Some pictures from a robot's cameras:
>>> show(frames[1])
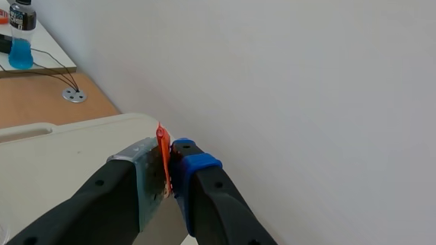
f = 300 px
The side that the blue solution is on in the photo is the left.
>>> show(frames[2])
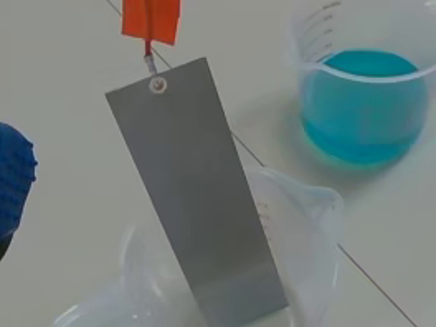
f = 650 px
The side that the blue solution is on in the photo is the right.
